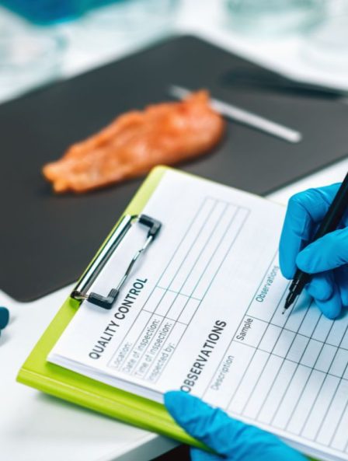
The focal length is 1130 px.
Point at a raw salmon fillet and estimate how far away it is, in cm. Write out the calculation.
Pixel: (139, 144)
Edge pixels: (47, 179), (220, 115)
Size in the image = sqrt((220 - 47)**2 + (179 - 115)**2) = 184 px
True size ~ 20.0 cm
Distance from the camera = focal length * true size / size in the image = 1130 * 20.0 / 184 = 122.8 cm
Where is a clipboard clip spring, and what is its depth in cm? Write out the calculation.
Pixel: (107, 254)
Edge pixels: (83, 300), (147, 215)
Size in the image = sqrt((147 - 83)**2 + (300 - 215)**2) = 106 px
True size ~ 9.5 cm
Distance from the camera = focal length * true size / size in the image = 1130 * 9.5 / 106 = 101.3 cm
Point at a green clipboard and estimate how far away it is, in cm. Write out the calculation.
Pixel: (89, 385)
Edge pixels: (99, 411), (157, 166)
Size in the image = sqrt((157 - 99)**2 + (411 - 166)**2) = 252 px
True size ~ 20.6 cm
Distance from the camera = focal length * true size / size in the image = 1130 * 20.6 / 252 = 92.4 cm
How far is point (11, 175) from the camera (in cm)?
120.1
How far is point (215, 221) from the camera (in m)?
1.059
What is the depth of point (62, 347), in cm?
93.3
